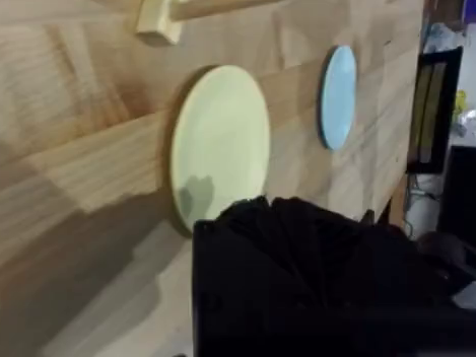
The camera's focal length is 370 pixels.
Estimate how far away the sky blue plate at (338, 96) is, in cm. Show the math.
Physical size: about 11.4 cm
Edge pixels: (336, 46), (336, 149)
Apparent size = 149 - 46 = 103 px
Distance = focal length * physical size / apparent size = 370 * 11.4 / 103 = 41.0 cm
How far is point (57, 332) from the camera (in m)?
0.161
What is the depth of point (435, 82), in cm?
125.8
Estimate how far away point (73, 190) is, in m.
0.159
